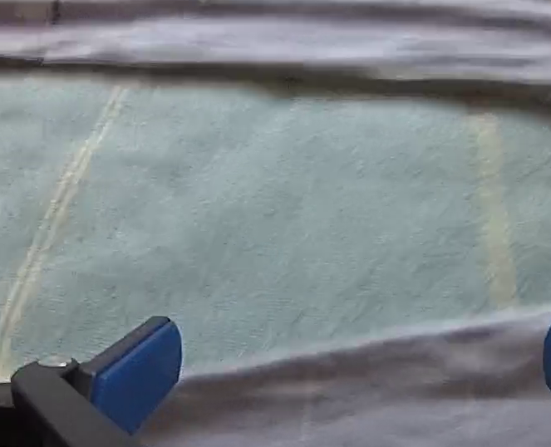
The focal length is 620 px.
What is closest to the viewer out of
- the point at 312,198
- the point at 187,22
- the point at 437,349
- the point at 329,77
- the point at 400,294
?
the point at 437,349

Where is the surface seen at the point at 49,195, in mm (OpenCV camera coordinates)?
(-88, -10, 229)

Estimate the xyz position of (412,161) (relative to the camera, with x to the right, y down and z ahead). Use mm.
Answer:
(53, -24, 234)

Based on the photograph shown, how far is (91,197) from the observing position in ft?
0.746

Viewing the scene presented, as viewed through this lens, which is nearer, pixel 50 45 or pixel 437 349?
pixel 437 349

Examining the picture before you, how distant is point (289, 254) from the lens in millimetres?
208

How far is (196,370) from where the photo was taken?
174 millimetres

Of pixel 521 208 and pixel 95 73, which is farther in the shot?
pixel 95 73

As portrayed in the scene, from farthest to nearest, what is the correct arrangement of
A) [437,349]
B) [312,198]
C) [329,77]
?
1. [329,77]
2. [312,198]
3. [437,349]

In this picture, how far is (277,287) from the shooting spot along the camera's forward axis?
19.9 cm

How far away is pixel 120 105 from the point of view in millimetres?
264

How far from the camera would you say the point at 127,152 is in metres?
0.244

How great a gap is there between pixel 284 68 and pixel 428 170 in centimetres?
8.4

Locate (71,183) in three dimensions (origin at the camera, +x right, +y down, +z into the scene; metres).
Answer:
(-0.080, -0.015, 0.233)

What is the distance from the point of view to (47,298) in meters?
0.197

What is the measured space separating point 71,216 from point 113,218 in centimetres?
1.7

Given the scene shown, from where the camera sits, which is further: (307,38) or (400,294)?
(307,38)

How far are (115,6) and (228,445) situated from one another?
244 millimetres

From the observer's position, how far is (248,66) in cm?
27.4

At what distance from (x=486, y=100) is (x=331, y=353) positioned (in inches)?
5.65

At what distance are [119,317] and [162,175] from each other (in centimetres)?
6.4

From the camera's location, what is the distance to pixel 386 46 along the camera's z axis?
280mm

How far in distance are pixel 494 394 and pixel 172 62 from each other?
20.1 centimetres
